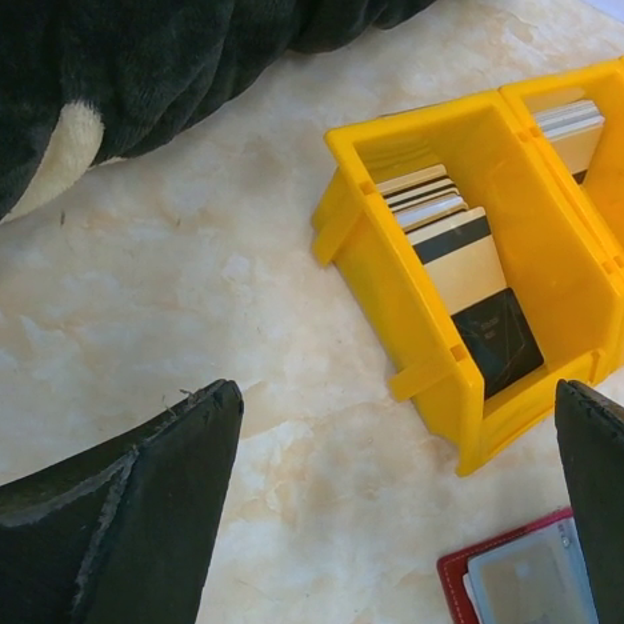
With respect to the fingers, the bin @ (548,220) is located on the right.
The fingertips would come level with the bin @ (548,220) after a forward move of 17.3 cm.
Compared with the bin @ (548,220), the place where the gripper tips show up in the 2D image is lower.
